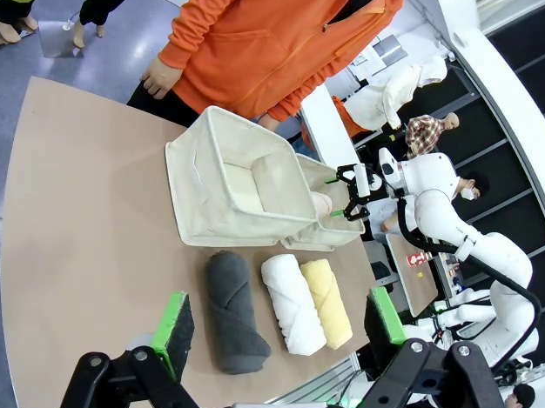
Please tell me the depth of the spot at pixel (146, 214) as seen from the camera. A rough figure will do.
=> 0.50 m
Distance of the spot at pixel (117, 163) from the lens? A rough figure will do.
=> 0.50 m
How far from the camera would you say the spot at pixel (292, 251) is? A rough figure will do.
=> 0.80 m
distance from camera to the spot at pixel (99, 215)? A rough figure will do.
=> 0.43 m
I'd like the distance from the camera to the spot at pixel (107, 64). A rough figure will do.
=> 1.79 m
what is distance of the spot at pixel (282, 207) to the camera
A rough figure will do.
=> 0.75 m
